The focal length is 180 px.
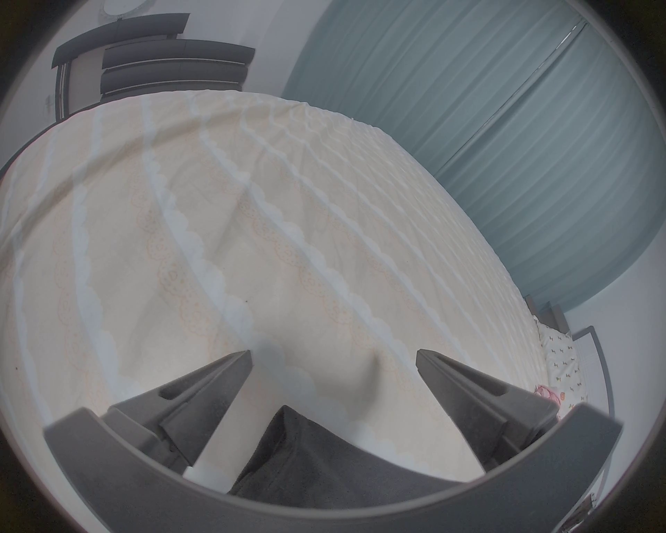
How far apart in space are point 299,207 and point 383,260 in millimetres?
111

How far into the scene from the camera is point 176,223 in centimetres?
10.7

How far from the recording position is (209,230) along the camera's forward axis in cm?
11.9

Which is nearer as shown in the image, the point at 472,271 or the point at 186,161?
the point at 186,161

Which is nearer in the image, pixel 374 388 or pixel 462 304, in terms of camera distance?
pixel 374 388

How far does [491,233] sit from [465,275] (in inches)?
45.74

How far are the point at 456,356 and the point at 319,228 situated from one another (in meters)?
0.230

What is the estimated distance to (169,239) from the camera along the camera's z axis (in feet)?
0.325

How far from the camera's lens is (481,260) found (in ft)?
1.647

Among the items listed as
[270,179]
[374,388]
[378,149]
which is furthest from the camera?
[378,149]

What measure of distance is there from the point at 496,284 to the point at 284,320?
684 mm

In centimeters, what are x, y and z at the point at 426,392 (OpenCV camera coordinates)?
(9.1, 12.1, 14.0)

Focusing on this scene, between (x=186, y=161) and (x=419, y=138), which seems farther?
(x=419, y=138)

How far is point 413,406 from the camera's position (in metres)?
0.127

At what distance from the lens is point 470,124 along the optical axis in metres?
0.792

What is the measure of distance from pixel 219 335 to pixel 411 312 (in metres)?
0.179

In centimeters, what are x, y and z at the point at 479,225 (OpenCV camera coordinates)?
(107.5, -30.5, 107.3)

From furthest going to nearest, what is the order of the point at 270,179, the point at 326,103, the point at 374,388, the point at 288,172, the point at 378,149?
the point at 326,103
the point at 378,149
the point at 288,172
the point at 270,179
the point at 374,388

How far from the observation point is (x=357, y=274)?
17.1 cm

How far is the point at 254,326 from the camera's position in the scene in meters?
0.104

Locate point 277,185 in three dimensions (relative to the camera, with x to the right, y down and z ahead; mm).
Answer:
(-61, -90, 184)

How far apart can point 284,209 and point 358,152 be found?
337 millimetres

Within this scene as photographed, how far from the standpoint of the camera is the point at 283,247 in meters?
0.145
